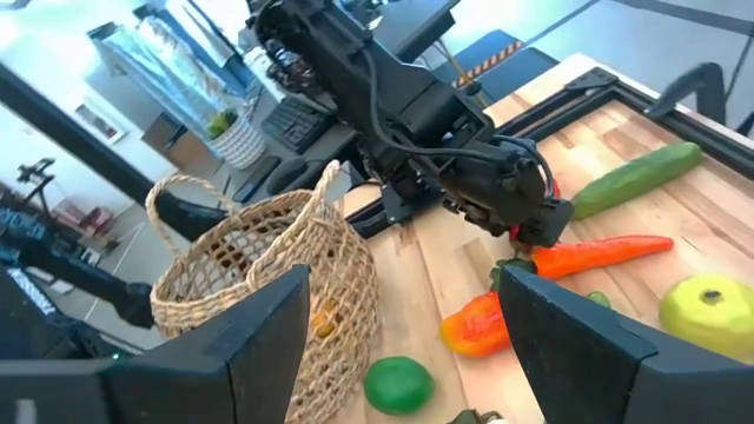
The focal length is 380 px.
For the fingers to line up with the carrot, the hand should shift 24 cm to the right.
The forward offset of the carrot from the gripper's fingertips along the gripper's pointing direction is 30 cm.
